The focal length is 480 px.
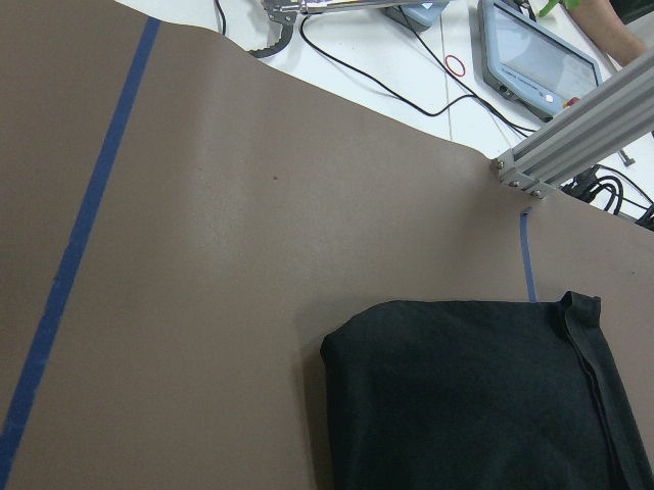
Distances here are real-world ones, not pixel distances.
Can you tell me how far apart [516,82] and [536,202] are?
0.347 m

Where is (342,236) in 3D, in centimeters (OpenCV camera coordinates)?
(1.3, -0.9, 39.2)

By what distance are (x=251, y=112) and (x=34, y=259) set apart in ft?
0.659

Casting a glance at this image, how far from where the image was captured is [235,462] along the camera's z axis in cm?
28.6

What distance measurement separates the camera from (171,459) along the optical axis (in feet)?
0.886

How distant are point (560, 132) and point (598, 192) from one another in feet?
1.024

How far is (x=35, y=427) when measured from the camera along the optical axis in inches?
9.71

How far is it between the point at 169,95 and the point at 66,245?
0.471ft

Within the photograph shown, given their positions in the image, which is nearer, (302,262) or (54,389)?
(54,389)

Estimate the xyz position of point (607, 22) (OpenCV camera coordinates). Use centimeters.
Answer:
(63.0, -50.7, 106.3)

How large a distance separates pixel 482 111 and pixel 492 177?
289 millimetres

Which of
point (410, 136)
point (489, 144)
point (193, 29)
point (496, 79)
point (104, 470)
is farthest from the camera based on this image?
point (496, 79)

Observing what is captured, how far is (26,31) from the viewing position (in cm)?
33.2

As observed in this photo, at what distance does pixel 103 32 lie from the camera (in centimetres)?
36.1

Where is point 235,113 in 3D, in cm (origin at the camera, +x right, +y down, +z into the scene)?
(-7.5, -11.0, 38.8)

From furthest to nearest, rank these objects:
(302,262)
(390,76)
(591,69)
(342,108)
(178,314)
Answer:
(591,69)
(390,76)
(342,108)
(302,262)
(178,314)

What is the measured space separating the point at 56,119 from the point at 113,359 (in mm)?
167

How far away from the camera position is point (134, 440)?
265 mm

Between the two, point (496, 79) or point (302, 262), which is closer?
point (302, 262)

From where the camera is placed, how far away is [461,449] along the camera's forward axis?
35.4 cm

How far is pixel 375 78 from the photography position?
0.666 metres

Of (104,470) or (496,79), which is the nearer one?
(104,470)

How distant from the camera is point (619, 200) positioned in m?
0.648
